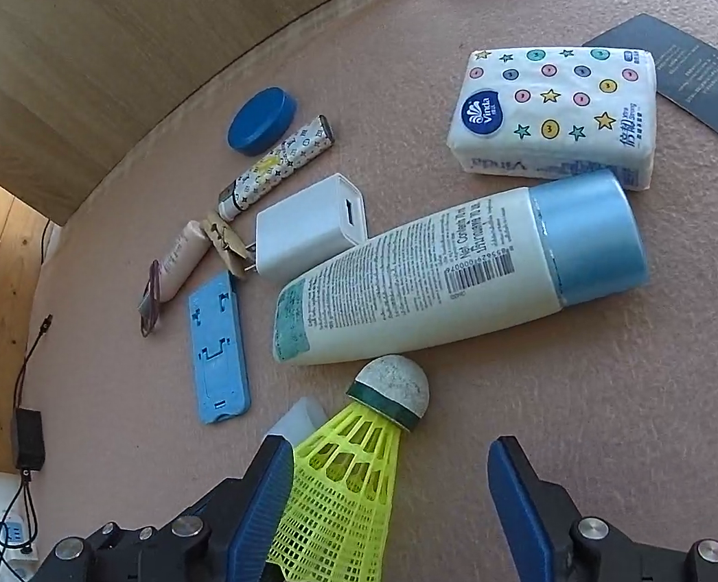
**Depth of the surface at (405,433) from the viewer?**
~5.9 in.

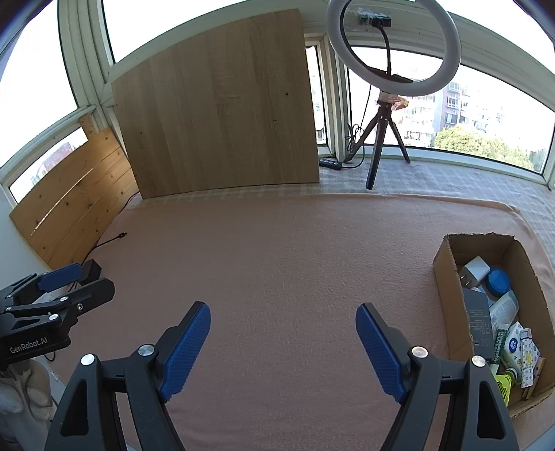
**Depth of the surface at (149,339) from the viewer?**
~11.1 in.

